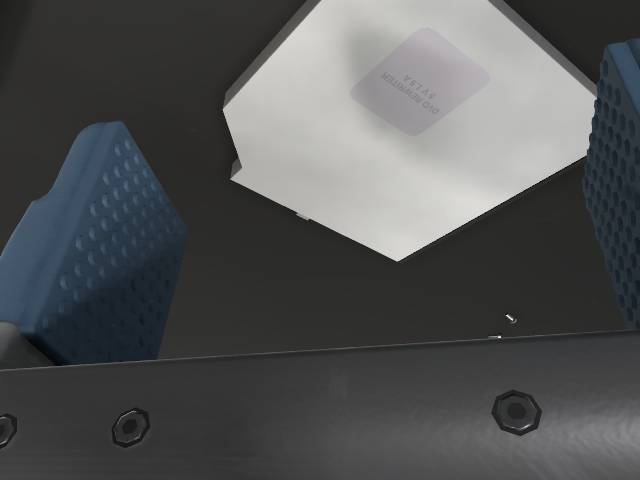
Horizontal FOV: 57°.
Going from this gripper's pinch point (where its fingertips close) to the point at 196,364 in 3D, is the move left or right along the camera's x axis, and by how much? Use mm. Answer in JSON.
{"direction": "left", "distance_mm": 24}

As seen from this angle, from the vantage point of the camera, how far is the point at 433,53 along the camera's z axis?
20.3 centimetres

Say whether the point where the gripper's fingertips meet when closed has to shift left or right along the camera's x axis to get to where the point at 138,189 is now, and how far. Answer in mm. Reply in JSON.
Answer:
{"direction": "left", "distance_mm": 48}

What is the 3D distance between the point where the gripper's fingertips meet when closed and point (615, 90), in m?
0.05

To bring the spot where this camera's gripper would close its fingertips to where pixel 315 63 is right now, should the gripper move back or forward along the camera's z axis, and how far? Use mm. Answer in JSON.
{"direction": "forward", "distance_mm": 78}

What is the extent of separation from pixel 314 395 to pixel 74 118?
21.9cm

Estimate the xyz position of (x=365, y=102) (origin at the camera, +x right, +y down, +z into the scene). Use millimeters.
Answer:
(17, -52, 222)

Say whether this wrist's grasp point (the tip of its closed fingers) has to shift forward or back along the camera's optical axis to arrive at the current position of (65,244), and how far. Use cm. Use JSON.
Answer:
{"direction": "back", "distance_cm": 2.6}

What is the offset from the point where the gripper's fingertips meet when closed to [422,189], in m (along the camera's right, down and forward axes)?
(0.037, -0.004, 0.133)

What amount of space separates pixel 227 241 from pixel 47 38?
5.42 inches

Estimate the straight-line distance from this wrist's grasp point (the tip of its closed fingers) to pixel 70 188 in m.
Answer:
0.06

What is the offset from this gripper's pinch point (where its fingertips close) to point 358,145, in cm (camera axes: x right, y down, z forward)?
(0.7, -2.0, 11.1)

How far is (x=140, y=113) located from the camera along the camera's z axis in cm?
24.4

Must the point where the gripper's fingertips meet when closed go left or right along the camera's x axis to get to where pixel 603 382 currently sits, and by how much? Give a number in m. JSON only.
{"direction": "right", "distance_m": 0.020}

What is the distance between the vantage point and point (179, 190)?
0.935ft

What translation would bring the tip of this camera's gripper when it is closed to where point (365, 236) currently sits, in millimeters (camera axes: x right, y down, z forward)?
(14, 17, 165)

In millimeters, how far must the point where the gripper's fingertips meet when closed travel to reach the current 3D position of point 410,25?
85

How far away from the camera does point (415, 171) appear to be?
9.97 inches

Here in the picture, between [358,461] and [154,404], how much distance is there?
26 millimetres

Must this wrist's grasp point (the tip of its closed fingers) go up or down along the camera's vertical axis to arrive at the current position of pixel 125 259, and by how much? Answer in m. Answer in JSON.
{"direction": "down", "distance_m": 0.023}
